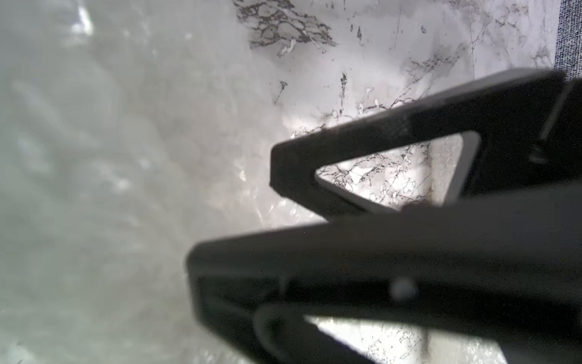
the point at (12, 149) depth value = 8.9 cm
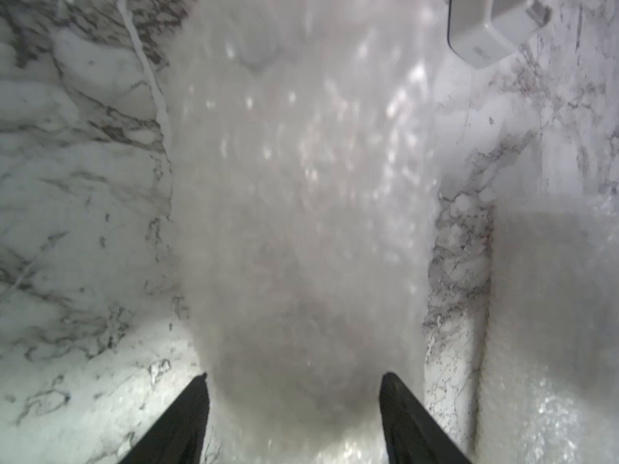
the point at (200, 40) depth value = 10.9 cm
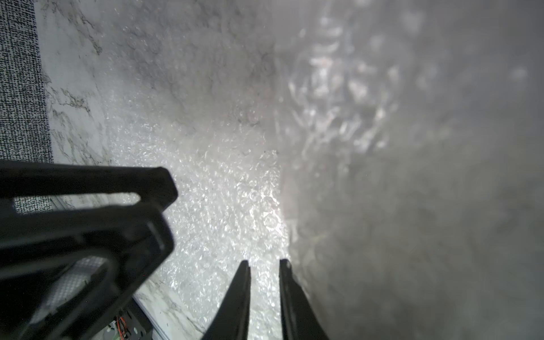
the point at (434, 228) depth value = 9.3 cm
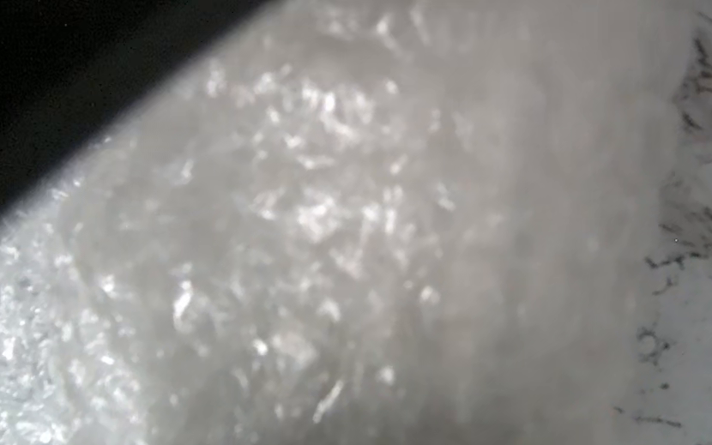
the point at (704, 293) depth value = 11.2 cm
